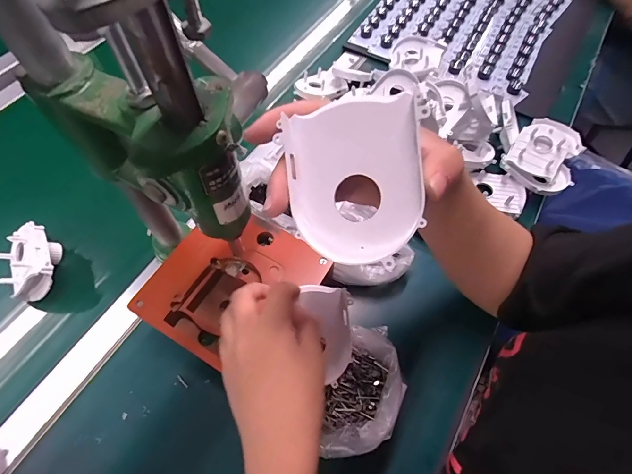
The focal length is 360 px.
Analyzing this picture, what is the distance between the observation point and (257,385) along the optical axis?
0.237m

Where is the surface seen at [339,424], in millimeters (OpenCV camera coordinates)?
(19, 155, 296)

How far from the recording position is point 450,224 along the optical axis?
30.1 cm

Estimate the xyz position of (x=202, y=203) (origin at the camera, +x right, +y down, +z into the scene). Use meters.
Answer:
(-0.075, -0.022, 0.237)

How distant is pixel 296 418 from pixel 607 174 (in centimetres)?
76.8

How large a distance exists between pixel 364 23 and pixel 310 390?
64.6 centimetres

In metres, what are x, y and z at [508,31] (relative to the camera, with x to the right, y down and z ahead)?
(0.337, -0.361, 0.635)

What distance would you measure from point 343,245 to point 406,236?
0.109ft

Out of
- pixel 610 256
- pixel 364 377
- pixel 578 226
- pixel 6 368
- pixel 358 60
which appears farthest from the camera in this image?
pixel 578 226

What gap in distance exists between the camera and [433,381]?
0.401 m

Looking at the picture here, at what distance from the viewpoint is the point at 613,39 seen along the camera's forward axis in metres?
0.706

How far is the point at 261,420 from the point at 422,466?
20.9 cm

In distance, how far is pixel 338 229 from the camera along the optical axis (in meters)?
0.188

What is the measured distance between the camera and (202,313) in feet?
1.204

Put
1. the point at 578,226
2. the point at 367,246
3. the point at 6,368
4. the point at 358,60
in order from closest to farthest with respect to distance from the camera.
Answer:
the point at 367,246 < the point at 6,368 < the point at 358,60 < the point at 578,226

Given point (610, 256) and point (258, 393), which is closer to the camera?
point (258, 393)

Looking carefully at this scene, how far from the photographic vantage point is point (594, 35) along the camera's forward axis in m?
0.692

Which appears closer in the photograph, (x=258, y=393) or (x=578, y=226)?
(x=258, y=393)

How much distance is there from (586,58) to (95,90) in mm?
805

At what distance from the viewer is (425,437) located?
367mm

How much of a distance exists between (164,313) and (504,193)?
1.444ft

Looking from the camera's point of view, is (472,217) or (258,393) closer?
(258,393)

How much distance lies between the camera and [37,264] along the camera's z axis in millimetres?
393
